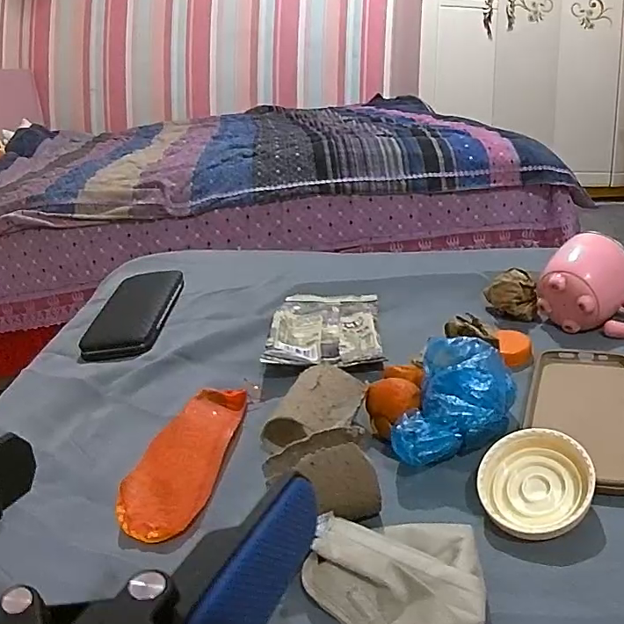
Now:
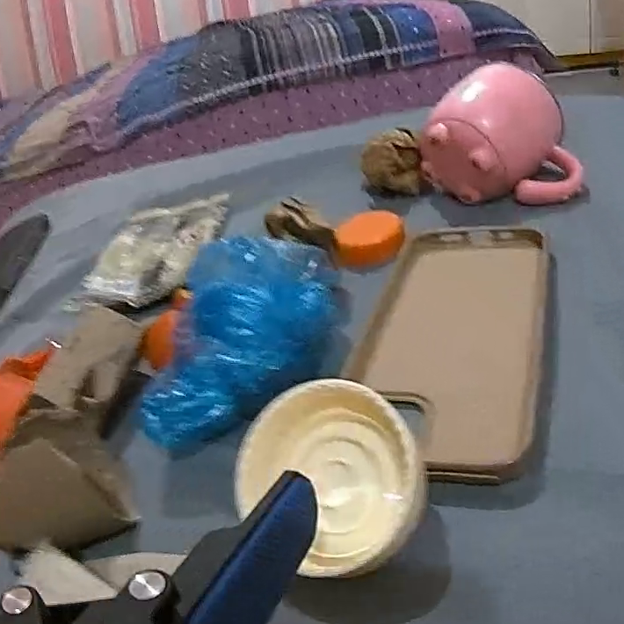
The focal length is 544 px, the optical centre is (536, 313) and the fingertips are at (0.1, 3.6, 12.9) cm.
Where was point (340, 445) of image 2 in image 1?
[538, 467]
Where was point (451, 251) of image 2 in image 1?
[565, 364]
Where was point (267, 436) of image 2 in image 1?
[493, 459]
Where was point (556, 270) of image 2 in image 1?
out of view
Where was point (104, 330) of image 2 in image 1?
[339, 381]
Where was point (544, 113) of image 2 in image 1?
out of view
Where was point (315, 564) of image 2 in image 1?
[531, 529]
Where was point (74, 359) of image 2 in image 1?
[319, 398]
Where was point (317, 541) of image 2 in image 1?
[529, 518]
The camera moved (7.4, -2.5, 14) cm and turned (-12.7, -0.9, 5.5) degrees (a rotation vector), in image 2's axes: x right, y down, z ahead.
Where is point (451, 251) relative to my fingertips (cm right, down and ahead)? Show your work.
Match in image 1: (565, 364)
Lens distortion: small
Corrected for the turn = (565, 364) rotated by (12.7, 0.9, -5.5) degrees = (573, 240)
Shift in x = 573 - 451 = 122 px
Pixels from centre = 573 - 536 = 37 px
Depth = (focal length * move right - pixels from centre * move ahead) / shift = (544 * 7.4 - 37 * 14) / 122 = (4025.6 - 518) / 122 = 3507.6 / 122 = 28.8 cm
Right of the camera = (x - centre x) * depth / focal length = (451 - 536) * 28.8 / 544 = -4.5 cm
Down from the camera = (y - centre y) * depth / focal length = (251 - 313) * 28.8 / 544 = -3.3 cm
From the fingertips = (right, down, depth) - fingertips = (-4.5, -3.3, 28.8) - (0.1, 3.6, 12.9) = (-4.6, -6.9, 15.9) cm
Between the fingers? no
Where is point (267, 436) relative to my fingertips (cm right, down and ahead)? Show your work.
Match in image 1: (493, 459)
Lens distortion: too large to triangulate
Depth by eye ≈ 15.8 cm
Right of the camera ≈ -8.8 cm
Down from the camera ≈ 4.0 cm
From the fingertips = (right, down, depth) - fingertips = (-8.8, 4.0, 15.8) - (0.1, 3.6, 12.9) = (-8.9, 0.4, 2.9) cm
Between the fingers? no
